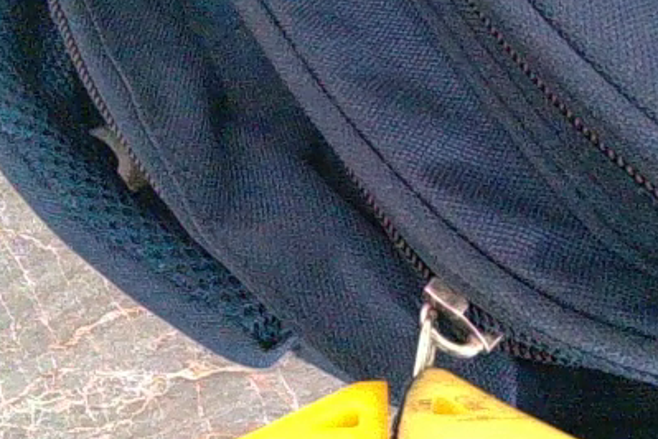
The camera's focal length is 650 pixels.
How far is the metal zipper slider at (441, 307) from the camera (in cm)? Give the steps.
Physical size ≈ 1.4 cm
Edges: (433, 280), (458, 357)
Size in pixels = √((458 − 433)² + (357 − 280)²) = 81 px
Depth = focal length × physical size ÷ size in pixels = 650 × 1.4 ÷ 81 = 11.2 cm
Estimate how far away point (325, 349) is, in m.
0.129
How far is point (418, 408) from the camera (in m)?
0.080
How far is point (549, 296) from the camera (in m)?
0.103
